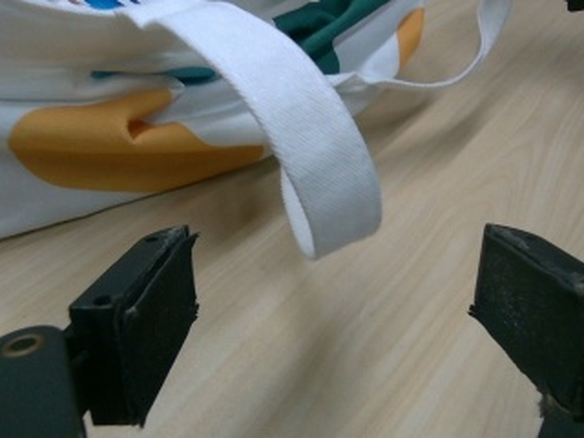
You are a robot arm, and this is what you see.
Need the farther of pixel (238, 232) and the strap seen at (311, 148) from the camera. Pixel (238, 232) is further away.
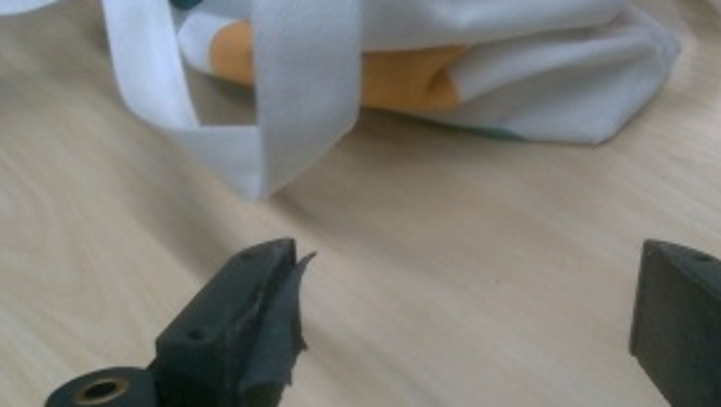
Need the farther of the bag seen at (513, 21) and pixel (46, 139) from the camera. Pixel (46, 139) is further away.
